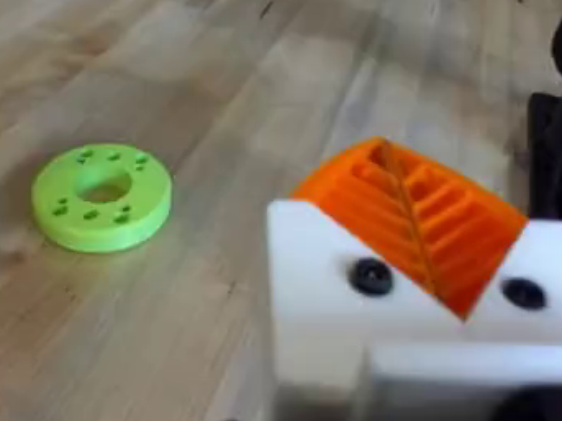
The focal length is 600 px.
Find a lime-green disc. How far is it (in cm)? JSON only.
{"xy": [100, 195], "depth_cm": 40.3}
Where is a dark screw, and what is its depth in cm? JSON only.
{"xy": [369, 271], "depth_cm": 11.3}
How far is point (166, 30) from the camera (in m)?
0.618
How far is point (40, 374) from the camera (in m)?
0.304
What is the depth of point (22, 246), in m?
0.371
